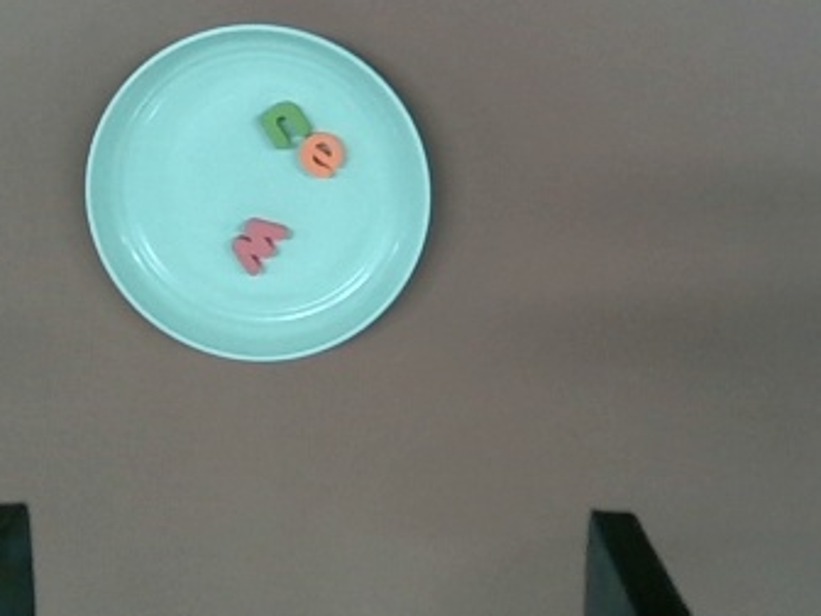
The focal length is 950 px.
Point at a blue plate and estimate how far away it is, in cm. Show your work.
Pixel: (186, 169)
Edge pixels: (86, 193), (428, 193)
Size in the image = 428 - 86 = 342 px
True size ~ 19.8 cm
Distance from the camera = focal length * true size / size in the image = 950 * 19.8 / 342 = 55.0 cm
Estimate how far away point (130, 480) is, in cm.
61.2
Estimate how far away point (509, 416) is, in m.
0.601
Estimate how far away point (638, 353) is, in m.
0.591
